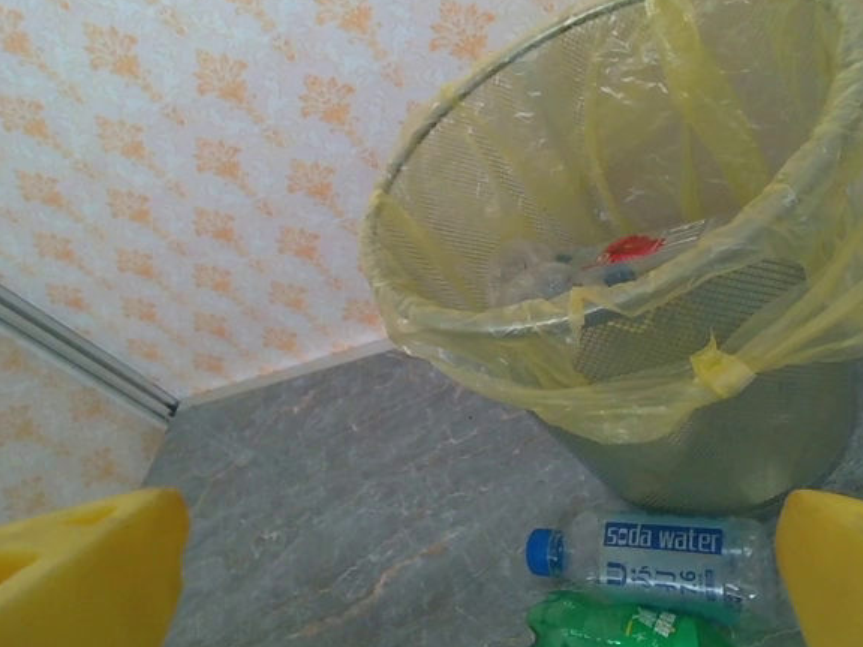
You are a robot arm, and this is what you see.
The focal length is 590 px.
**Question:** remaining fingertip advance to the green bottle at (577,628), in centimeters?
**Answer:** 16.9 cm

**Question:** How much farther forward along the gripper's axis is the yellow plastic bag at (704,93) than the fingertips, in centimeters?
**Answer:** 31.8 cm

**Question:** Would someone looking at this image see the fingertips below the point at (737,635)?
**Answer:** no

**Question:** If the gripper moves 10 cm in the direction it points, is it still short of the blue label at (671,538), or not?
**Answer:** yes

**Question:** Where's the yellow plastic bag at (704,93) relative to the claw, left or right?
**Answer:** right

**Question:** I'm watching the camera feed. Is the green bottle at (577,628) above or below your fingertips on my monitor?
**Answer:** below

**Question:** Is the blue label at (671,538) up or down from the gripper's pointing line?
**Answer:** down

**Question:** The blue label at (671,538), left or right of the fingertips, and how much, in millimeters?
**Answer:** right: 119 mm

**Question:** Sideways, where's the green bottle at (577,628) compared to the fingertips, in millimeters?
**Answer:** right: 59 mm

